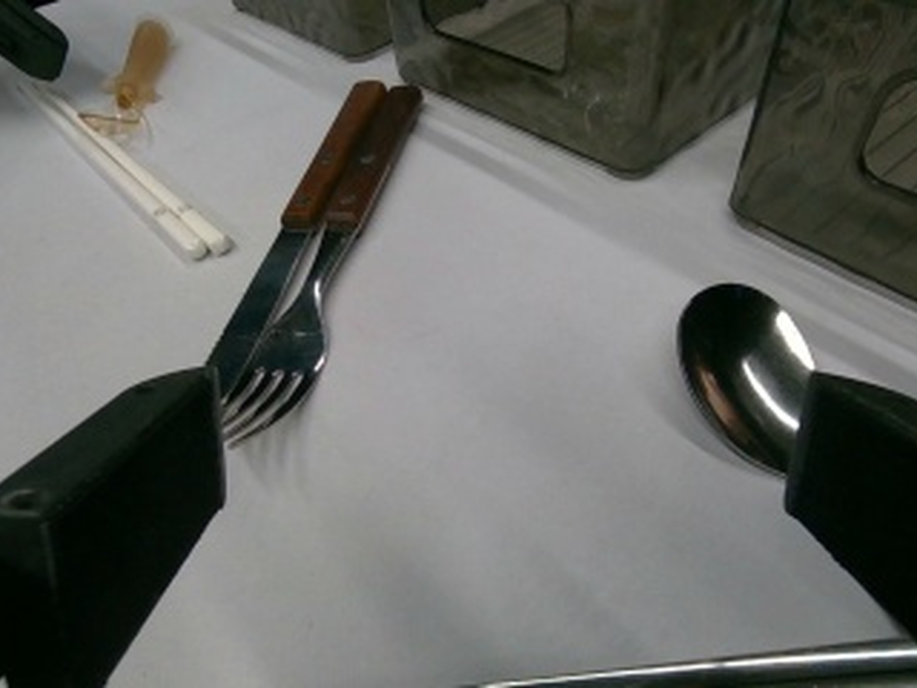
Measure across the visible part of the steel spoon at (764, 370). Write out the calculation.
Physical size ≈ 3.1 cm
Opposite edges: (698, 403), (806, 350)
Apparent size = √((806 - 698)² + (403 - 350)²) = 120 px
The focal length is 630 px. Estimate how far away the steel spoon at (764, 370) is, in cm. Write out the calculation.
Distance from the camera = focal length · physical size / apparent size = 630 · 3.1 / 120 = 16.3 cm
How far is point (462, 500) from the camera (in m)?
0.156
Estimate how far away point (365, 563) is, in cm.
14.9
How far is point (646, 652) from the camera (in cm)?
12.8
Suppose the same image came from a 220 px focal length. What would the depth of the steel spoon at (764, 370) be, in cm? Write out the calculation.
Distance from the camera = focal length · physical size / apparent size = 220 · 3.1 / 120 = 5.7 cm
